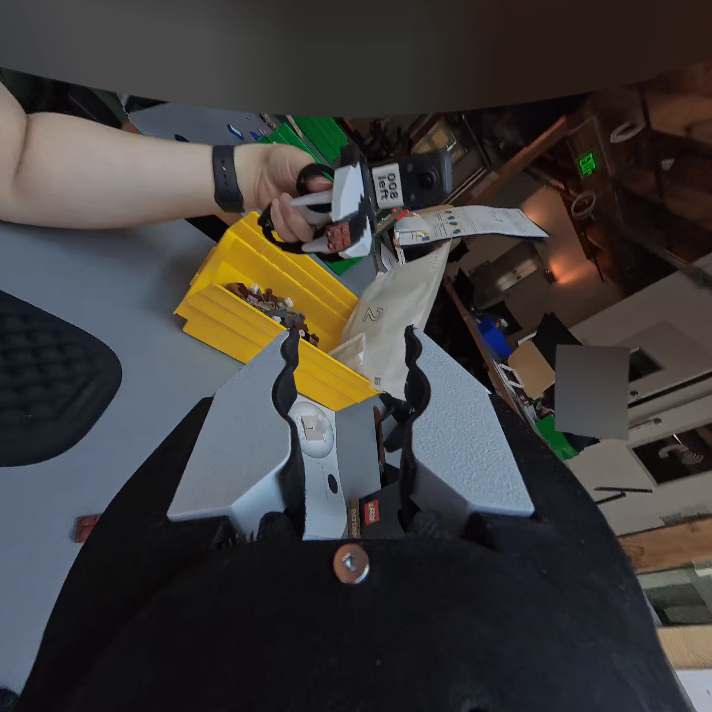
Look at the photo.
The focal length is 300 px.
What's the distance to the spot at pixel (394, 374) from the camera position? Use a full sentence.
Along the camera's viewing axis, the spot at pixel (394, 374) is 423 mm out.

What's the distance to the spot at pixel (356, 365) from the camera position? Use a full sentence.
Along the camera's viewing axis, the spot at pixel (356, 365) is 443 mm out.

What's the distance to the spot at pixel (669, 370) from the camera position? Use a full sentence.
Along the camera's viewing axis, the spot at pixel (669, 370) is 3600 mm out.

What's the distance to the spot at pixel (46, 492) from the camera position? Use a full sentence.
Along the camera's viewing axis, the spot at pixel (46, 492) is 219 mm out.

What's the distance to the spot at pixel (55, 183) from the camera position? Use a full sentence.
Along the camera's viewing axis, the spot at pixel (55, 183) is 276 mm out.

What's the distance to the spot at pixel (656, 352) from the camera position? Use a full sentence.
Along the camera's viewing axis, the spot at pixel (656, 352) is 3804 mm out.

